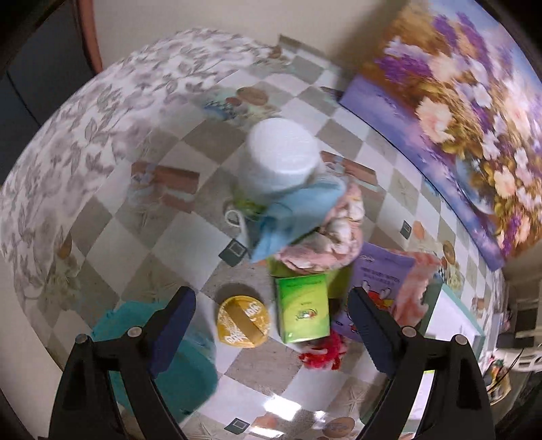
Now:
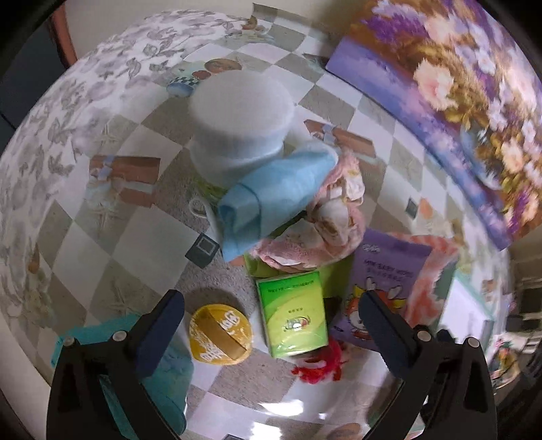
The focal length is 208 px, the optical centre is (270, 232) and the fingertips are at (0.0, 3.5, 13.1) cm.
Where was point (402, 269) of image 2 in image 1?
[391, 275]
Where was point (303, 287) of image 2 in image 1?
[313, 285]
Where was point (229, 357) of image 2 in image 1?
[249, 340]
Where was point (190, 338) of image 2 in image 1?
[218, 323]
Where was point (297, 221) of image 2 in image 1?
[311, 233]
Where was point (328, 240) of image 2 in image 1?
[335, 249]
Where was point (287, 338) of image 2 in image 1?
[298, 326]
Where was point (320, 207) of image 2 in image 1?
[330, 224]
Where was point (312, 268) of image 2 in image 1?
[320, 272]
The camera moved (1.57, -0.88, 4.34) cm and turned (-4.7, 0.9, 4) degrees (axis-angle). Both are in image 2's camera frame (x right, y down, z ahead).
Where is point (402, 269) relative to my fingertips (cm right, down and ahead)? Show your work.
In image 1: (391, 275)
Lens distortion: large, but it mostly cancels out here
Without the rotation = (391, 275) rotated by (4.7, -0.9, -4) degrees = (387, 249)
Disparity in y = 249 − 269 = -20 px
Pixels from centre = 249 − 232 = 17 px
Depth = (focal length × move down − pixels from centre × move ahead) ÷ disparity = (208 × (-0.88) − 17 × 4.34) ÷ (-20) = (-183.04 − 73.78) ÷ (-20) = -256.82 ÷ (-20) = 12.8 cm
Right of the camera ≈ 9.7 cm
Down from the camera ≈ 2.7 cm
From the fingertips = (right, down, depth) − fingertips = (9.7, 2.7, 12.8) − (0.0, 3.5, 13.1) = (9.7, -0.8, -0.3) cm
Between the fingers? no
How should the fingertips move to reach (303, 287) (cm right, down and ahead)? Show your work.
In image 1: (313, 285)
Lens distortion: small
Without the rotation = (313, 285) rotated by (4.7, -0.9, -4) degrees = (312, 264)
Disparity in y = 264 − 287 = -23 px
Pixels from centre = 264 − 232 = 32 px
Depth = (focal length × move down − pixels from centre × move ahead) ÷ disparity = (208 × (-0.88) − 32 × 4.34) ÷ (-23) = (-183.04 − 138.88) ÷ (-23) = -321.92 ÷ (-23) = 14.0 cm
Right of the camera = (x − centre x) × depth ÷ focal length = (303 − 270) × 14.0 ÷ 208 = 2.2 cm
Down from the camera = (y − centre y) × depth ÷ focal length = (287 − 232) × 14.0 ÷ 208 = 3.7 cm
From the fingertips = (right, down, depth) − fingertips = (2.2, 3.7, 14.0) − (0.0, 3.5, 13.1) = (2.2, 0.2, 0.9) cm
Between the fingers? maybe
